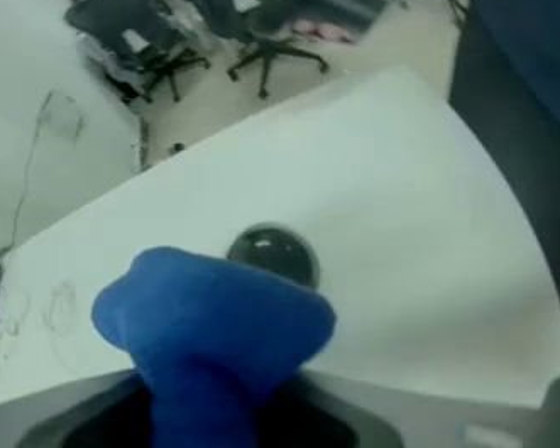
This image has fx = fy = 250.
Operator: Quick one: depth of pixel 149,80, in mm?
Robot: 1588
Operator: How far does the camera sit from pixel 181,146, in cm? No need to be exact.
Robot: 133
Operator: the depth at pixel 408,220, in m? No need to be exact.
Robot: 0.25
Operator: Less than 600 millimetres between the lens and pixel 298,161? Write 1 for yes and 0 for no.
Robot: 1
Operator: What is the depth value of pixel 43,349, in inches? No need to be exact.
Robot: 10
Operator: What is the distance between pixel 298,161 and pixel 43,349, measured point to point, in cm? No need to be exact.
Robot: 48
